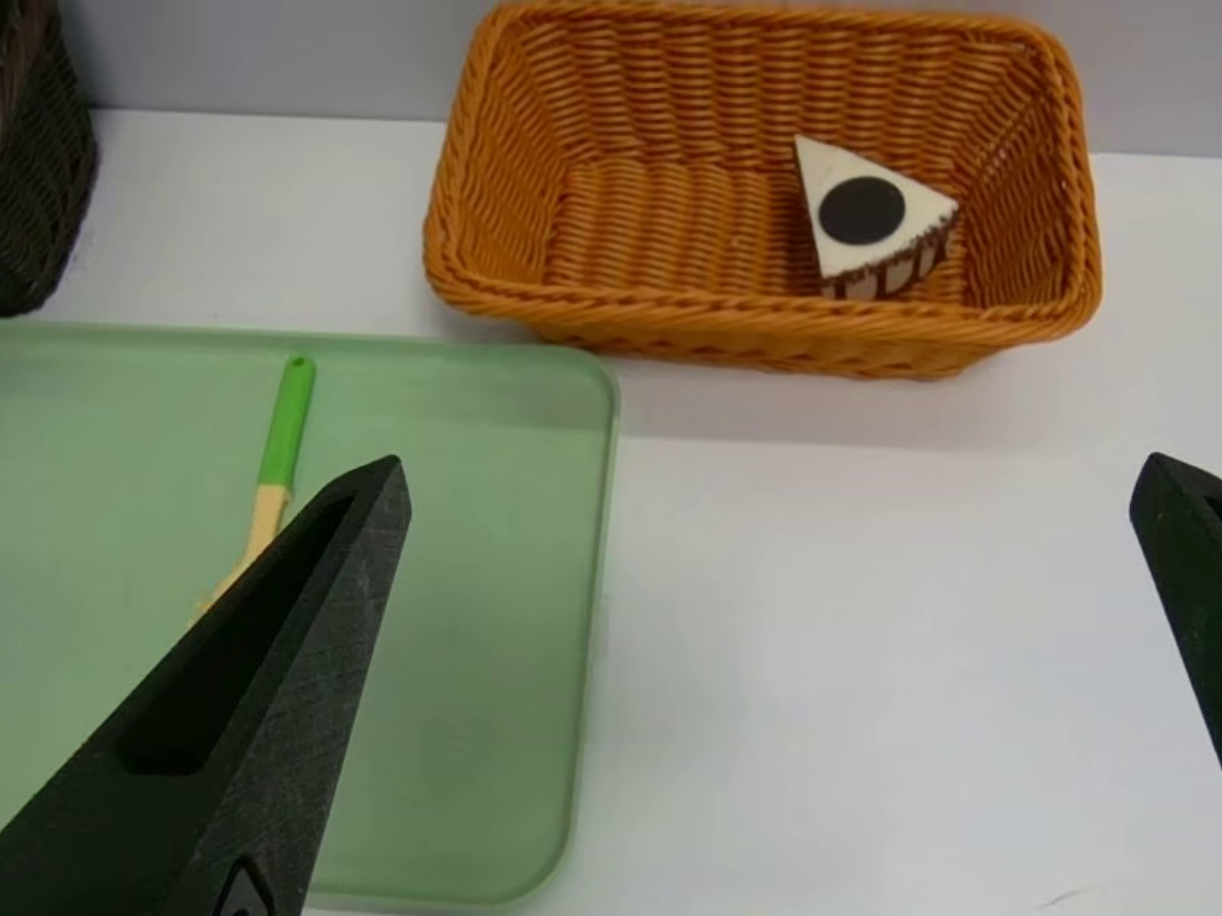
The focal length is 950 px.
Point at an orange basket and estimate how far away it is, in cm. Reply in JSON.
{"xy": [615, 226], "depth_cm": 52.0}
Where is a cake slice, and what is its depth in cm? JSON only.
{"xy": [883, 218], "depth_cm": 44.8}
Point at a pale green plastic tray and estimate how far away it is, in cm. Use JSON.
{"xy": [16, 545], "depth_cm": 44.9}
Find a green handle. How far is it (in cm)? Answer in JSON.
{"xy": [297, 376], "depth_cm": 47.7}
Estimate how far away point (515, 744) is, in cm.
41.0
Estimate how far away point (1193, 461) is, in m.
0.47
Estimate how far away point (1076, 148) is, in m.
0.44
